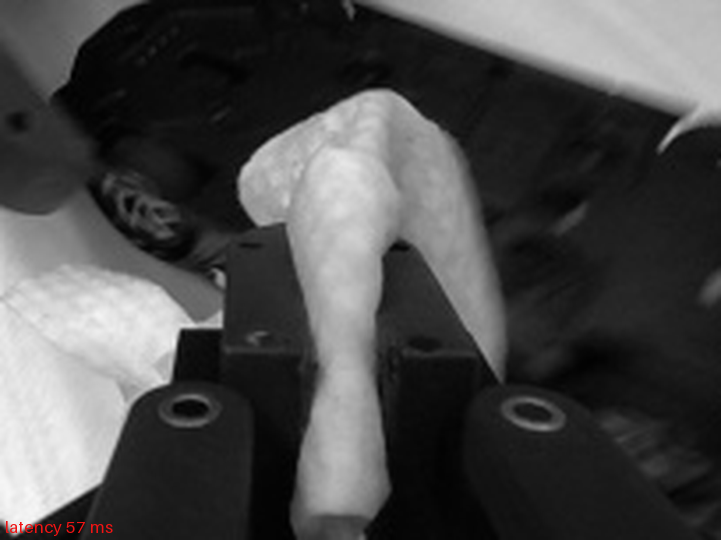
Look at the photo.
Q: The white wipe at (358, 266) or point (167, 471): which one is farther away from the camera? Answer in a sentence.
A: The white wipe at (358, 266) is farther.
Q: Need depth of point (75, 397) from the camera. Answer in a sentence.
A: Point (75, 397) sits about 5.8 inches away.
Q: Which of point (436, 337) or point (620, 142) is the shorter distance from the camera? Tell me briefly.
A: Point (436, 337), by the look of it.
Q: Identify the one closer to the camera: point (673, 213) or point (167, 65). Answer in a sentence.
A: Point (673, 213) sits closer.
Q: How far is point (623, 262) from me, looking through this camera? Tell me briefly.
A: Roughly 5.0 inches from the viewpoint.
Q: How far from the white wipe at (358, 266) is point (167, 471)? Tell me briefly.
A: roughly 1.3 inches
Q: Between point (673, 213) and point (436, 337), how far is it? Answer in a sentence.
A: The distance is about 2.8 inches.
